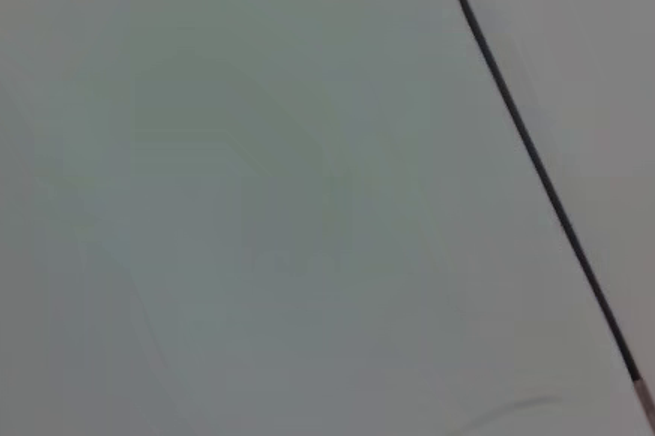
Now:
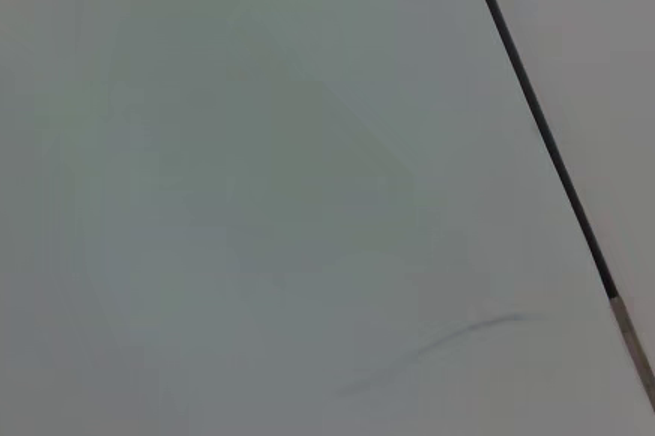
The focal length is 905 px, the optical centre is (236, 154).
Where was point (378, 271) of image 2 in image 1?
[417, 355]
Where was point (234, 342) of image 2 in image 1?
[286, 420]
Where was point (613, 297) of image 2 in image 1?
[637, 380]
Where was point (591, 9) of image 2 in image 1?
[604, 117]
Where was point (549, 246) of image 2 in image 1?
[575, 332]
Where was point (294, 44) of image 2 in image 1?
[336, 147]
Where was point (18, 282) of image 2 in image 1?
[88, 364]
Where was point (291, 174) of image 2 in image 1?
[335, 265]
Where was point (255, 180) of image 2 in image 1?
[303, 270]
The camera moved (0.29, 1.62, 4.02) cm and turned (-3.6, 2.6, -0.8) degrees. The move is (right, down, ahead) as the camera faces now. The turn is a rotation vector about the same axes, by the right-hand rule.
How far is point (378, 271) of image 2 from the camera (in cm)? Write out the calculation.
Match in image 1: (417, 355)
Lens distortion: small
Corrected for the turn = (417, 355) rotated by (3.6, -2.6, 0.8) degrees = (370, 297)
Shift in y = 297 - 271 = 26 px
Pixels from centre = 297 - 154 = 143 px
Depth = (focal length · move down - pixels from centre · move ahead) / shift = (905 · 1.62 - 143 · 4.02) / 26 = (1466.1 - 574.86) / 26 = 891.24 / 26 = 34.3 cm
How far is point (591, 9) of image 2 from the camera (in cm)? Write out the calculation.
Match in image 1: (604, 117)
Lens distortion: small
Corrected for the turn = (604, 117) rotated by (3.6, -2.6, 0.8) degrees = (559, 66)
Shift in y = 66 - 9 = 57 px
Pixels from centre = 66 - 154 = -88 px
Depth = (focal length · move down - pixels from centre · move ahead) / shift = (905 · 1.62 - (-88) · 4.02) / 57 = (1466.1 - (-353.76)) / 57 = 1819.86 / 57 = 31.9 cm
